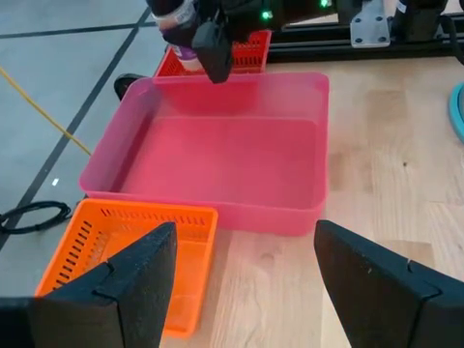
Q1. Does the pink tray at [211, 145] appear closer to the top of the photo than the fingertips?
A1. Yes.

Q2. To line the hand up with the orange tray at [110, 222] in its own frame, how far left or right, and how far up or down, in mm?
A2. It's 126 mm to the left and 109 mm down in the gripper's frame.

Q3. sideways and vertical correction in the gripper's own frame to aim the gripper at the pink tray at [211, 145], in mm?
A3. In the gripper's own frame, pointing the fingers straight at the pink tray at [211, 145] calls for a shift of 17 mm to the left and 48 mm down.

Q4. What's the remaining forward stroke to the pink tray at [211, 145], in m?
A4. Something like 0.312 m.

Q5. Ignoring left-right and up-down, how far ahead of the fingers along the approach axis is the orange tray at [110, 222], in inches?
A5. Estimated 8.3 in.

